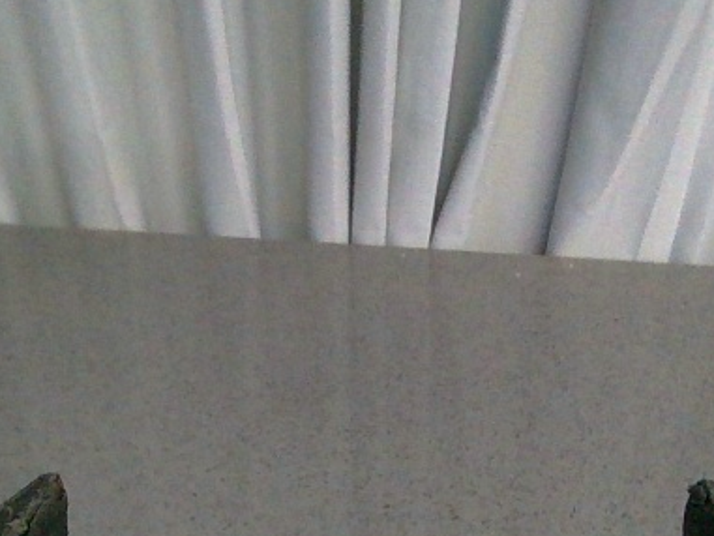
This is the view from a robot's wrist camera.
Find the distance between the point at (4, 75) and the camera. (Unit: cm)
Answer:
The camera is 69.7 centimeters from the point at (4, 75).
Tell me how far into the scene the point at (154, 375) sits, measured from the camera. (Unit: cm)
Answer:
Roughly 50.8 centimeters.
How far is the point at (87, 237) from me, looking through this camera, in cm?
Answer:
Roughly 71.4 centimeters.
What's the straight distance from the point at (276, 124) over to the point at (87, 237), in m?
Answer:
They're about 0.216 meters apart.
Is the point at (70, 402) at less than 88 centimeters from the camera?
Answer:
yes
